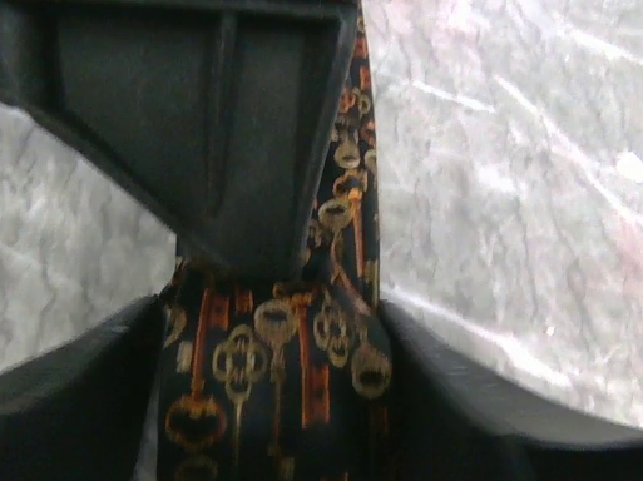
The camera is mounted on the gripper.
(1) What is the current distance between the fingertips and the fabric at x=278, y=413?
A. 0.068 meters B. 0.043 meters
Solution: B
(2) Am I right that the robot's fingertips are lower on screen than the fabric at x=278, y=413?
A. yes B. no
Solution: B
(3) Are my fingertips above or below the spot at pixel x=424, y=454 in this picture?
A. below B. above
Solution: B
